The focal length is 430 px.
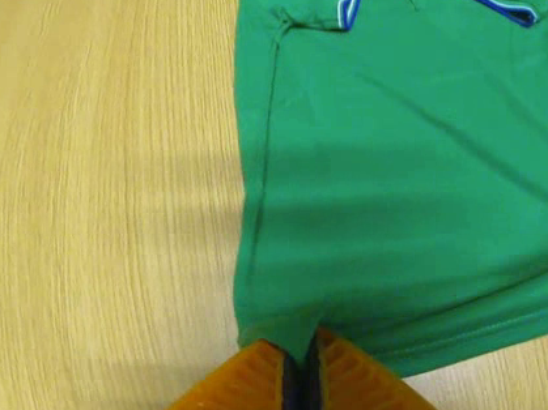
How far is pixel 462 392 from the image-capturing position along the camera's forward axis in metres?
0.193

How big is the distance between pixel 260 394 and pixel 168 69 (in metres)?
0.281

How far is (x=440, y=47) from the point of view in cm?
28.3

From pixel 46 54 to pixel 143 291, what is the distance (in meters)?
0.284

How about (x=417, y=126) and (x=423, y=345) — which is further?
(x=417, y=126)

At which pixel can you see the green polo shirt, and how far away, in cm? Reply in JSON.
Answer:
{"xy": [441, 136], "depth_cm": 25.1}

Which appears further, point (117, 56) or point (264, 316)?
point (117, 56)

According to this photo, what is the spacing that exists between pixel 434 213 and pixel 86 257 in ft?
0.709

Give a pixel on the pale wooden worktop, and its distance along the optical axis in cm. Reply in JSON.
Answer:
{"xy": [62, 187], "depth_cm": 27.5}

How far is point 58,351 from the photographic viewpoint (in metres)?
0.223

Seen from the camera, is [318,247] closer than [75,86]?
Yes

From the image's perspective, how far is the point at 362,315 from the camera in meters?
0.211

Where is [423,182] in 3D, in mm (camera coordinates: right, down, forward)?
(89, -15, 240)

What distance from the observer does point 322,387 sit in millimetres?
110

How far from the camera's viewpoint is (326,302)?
0.712ft

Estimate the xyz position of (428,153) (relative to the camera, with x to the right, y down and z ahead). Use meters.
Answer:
(0.097, -0.036, 0.247)

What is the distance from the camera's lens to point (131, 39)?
1.078 feet

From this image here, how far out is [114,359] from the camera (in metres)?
0.220

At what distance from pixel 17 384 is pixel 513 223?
0.341m
